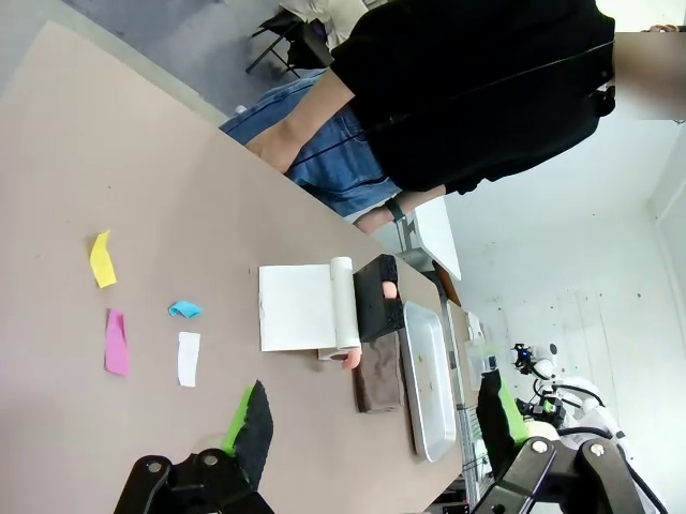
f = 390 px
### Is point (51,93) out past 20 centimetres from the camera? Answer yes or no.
yes

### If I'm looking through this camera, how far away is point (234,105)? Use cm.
About 196.7 centimetres.

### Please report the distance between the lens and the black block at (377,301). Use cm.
Close to 40.1 centimetres.

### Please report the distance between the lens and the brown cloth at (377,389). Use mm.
That's 628 millimetres.

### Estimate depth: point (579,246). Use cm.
Roughly 333.6 centimetres.

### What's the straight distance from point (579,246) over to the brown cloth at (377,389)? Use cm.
It comes to 353.9 centimetres.

